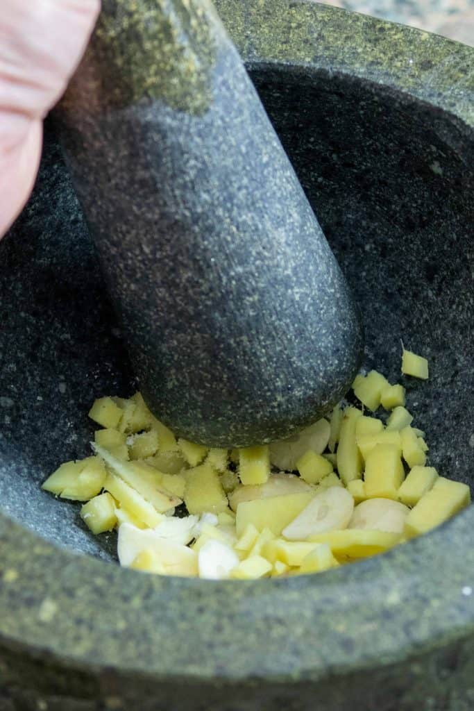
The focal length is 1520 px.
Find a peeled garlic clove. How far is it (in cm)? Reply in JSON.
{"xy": [268, 489], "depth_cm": 34.4}
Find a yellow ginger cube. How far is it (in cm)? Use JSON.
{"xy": [357, 541], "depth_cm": 31.1}
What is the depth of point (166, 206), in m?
0.299
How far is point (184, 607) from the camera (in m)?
0.264
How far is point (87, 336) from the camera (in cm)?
36.3
